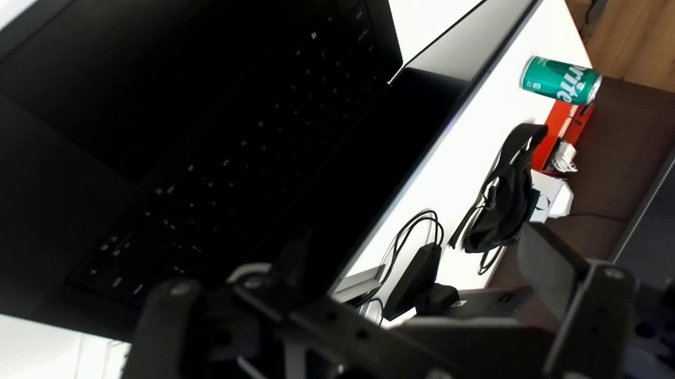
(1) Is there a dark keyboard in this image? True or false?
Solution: true
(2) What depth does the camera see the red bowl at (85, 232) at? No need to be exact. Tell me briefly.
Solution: I can't tell, because I don't see any red bowl.
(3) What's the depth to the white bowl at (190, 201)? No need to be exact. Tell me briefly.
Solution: I can't answer that: there isn't a white bowl in the photo.
